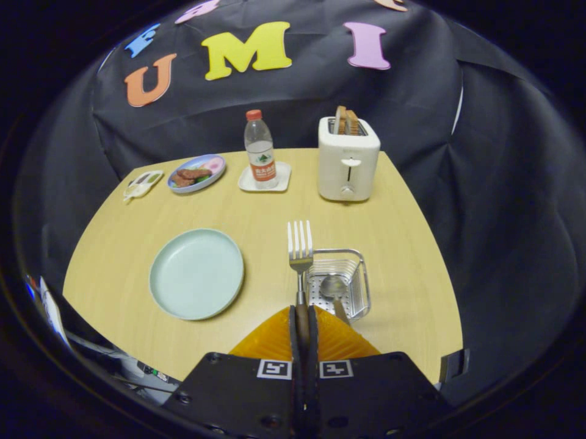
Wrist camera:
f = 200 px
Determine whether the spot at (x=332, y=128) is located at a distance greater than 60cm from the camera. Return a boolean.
false
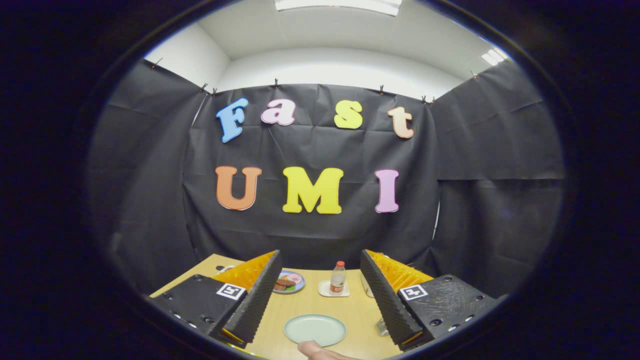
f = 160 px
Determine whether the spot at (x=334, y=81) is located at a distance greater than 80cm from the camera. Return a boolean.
true
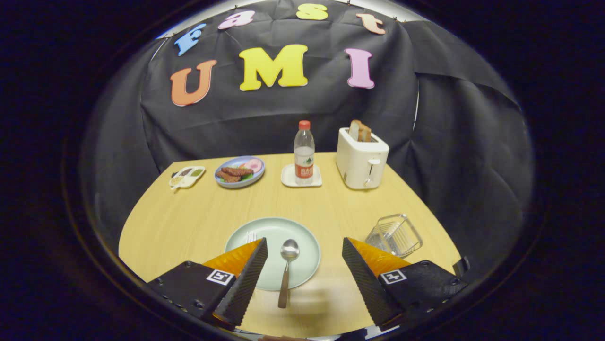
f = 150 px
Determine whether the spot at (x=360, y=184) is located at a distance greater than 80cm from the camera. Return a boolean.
false
